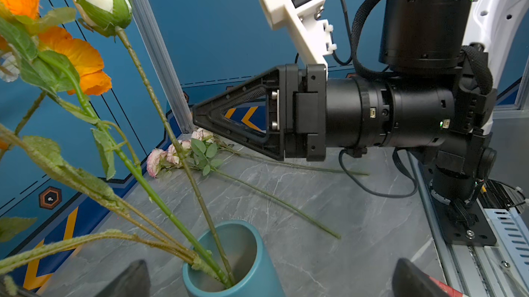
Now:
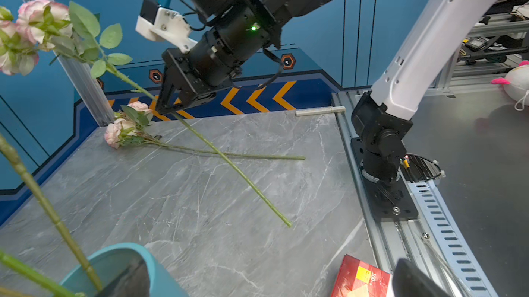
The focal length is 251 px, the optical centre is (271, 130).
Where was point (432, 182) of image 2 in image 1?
[514, 210]
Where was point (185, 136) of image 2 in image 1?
hidden
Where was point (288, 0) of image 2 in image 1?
moved
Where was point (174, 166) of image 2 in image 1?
[245, 171]
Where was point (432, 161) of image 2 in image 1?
[514, 188]
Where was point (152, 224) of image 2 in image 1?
[229, 220]
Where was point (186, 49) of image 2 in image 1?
moved
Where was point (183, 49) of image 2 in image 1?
moved
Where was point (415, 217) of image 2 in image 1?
[493, 243]
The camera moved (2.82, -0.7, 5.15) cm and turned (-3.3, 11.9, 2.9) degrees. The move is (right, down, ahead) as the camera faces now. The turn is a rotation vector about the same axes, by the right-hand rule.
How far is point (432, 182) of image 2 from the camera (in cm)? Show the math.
In image 1: (514, 210)
Lens distortion: small
With the camera's turn undone = (514, 210) rotated by (3.3, -11.9, -2.9) degrees = (429, 174)
Shift in y = 174 - 182 = -8 px, too small to triangulate
Depth ≈ 45.9 cm
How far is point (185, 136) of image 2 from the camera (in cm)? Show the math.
In image 1: hidden, so can't triangulate
Depth ≈ 66.8 cm
